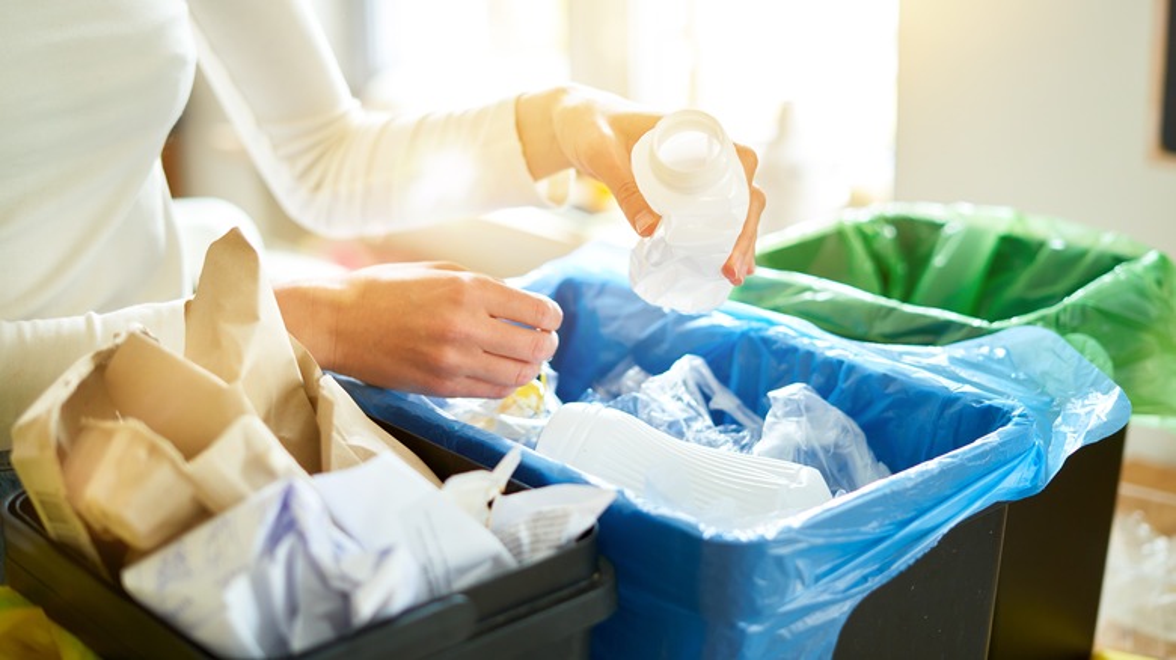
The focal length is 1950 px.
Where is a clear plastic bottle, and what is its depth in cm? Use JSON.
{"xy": [688, 211], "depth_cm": 118.7}
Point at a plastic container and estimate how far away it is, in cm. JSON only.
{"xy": [680, 469], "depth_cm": 113.0}
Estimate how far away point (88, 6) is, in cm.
125.4
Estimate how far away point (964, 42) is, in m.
1.71
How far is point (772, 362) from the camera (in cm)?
132.0
